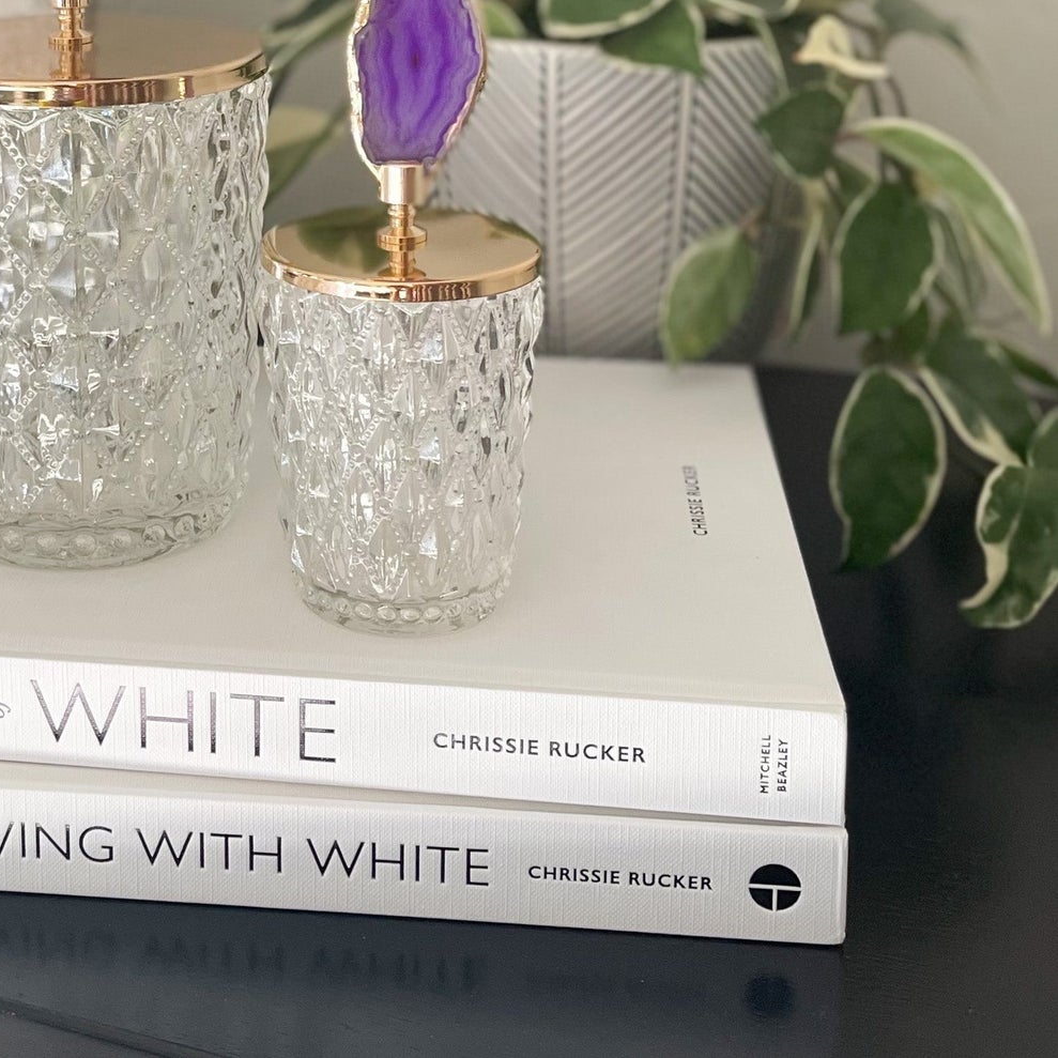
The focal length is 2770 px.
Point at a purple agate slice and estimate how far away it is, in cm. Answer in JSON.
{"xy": [411, 39], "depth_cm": 57.2}
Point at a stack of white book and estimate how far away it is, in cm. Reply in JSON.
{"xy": [245, 695], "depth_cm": 57.8}
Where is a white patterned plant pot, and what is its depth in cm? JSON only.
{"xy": [619, 180], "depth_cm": 76.2}
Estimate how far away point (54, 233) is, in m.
0.609
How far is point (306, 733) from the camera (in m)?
0.577
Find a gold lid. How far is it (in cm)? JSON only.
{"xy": [71, 61], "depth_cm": 60.4}
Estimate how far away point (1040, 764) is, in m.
0.629
